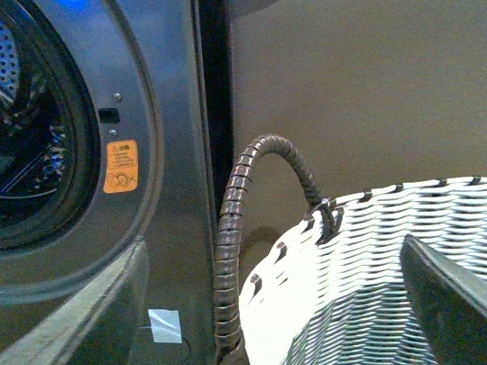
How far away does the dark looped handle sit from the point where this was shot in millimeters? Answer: 160
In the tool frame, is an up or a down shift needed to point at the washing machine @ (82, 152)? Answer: down
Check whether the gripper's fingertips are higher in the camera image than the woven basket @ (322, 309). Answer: yes
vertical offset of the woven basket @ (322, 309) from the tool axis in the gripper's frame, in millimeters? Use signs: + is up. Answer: -214
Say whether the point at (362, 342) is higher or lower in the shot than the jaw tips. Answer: lower
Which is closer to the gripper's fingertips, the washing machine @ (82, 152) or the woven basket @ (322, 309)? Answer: woven basket
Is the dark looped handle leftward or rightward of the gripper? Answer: left
